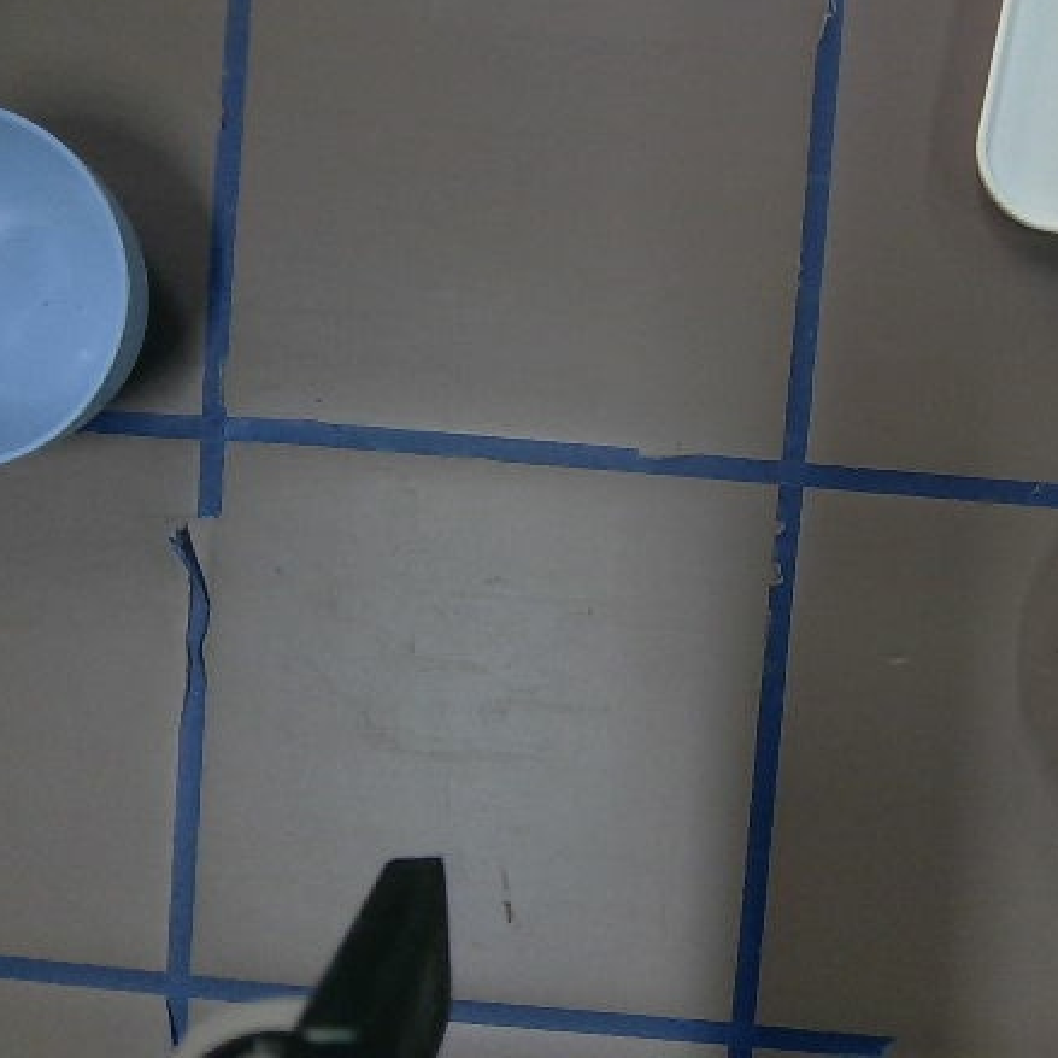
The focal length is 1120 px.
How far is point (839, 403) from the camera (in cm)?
46.0
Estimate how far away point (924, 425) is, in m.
0.460
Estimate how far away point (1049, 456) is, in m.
0.460
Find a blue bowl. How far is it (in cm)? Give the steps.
Position in the image: (27, 261)
Edge pixels: (30, 124), (30, 451)
Apparent size = 451 - 124 = 327 px
Actual size ≈ 12.1 cm
Depth = focal length * actual size / apparent size = 1120 * 12.1 / 327 = 41.4 cm
